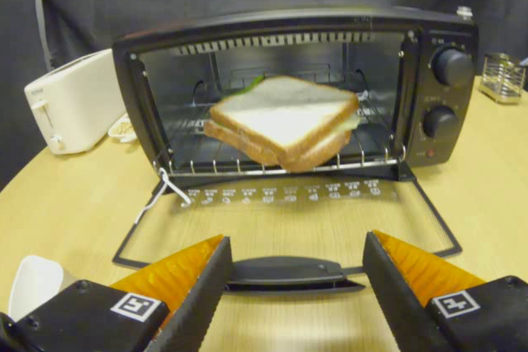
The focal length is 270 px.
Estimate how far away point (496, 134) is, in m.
0.343
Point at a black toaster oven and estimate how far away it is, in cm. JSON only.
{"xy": [440, 95], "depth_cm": 22.8}
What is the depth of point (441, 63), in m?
0.202
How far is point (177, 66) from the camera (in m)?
0.286
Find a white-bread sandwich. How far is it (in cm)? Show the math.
Position in the image: (282, 119)
Opposite edges: (215, 104), (348, 139)
Span in pixels = sqrt((348 - 215)^2 + (139 - 104)^2) = 138 px
Physical span ≈ 12.7 cm
Distance = focal length * physical span / span in pixels = 270 * 12.7 / 138 = 24.8 cm
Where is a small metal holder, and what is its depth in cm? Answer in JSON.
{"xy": [502, 76], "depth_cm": 43.2}
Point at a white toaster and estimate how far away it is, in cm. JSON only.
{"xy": [73, 104], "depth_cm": 32.9}
